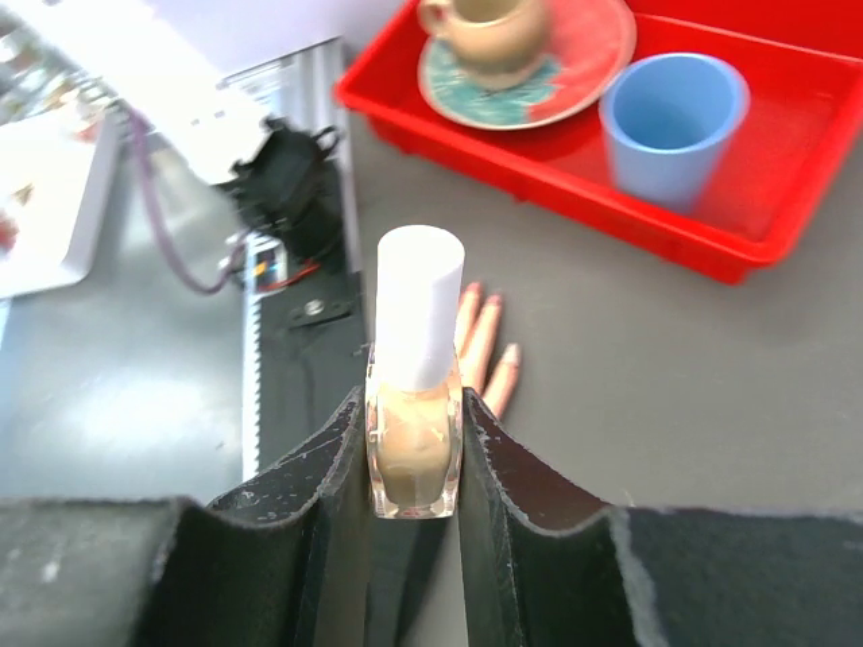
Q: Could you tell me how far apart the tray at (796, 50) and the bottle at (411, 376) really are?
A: Around 59.2 cm.
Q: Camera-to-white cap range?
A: Around 9.1 cm.
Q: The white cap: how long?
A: Around 3.3 cm.
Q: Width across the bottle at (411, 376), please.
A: Around 2.0 cm.
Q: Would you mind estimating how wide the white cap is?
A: Around 1.5 cm.
